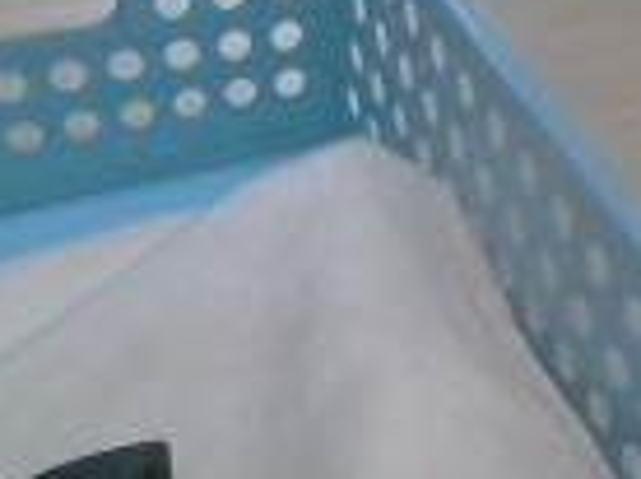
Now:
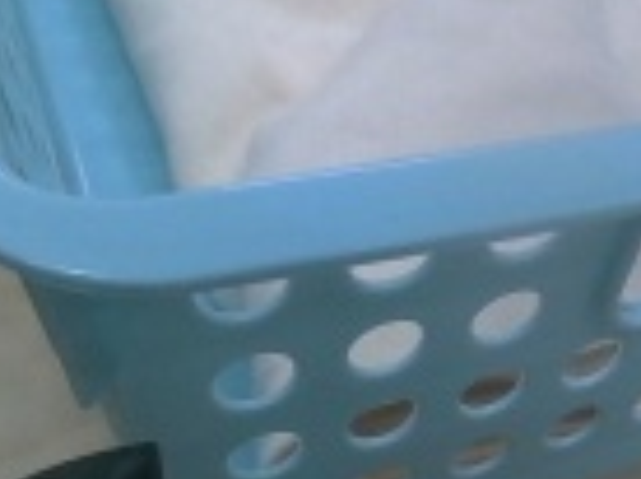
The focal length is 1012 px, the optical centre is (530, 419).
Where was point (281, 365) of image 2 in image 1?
out of view
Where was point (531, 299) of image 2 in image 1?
out of view
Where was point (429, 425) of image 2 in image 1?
out of view
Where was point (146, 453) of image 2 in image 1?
on the gripper
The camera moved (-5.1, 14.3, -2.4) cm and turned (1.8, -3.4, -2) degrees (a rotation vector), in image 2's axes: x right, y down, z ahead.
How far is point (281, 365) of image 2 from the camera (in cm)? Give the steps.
In image 1: out of view, so can't triangulate
Depth ~ 11.6 cm
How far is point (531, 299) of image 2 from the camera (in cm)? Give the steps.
In image 1: out of view, so can't triangulate
Depth ~ 12.4 cm
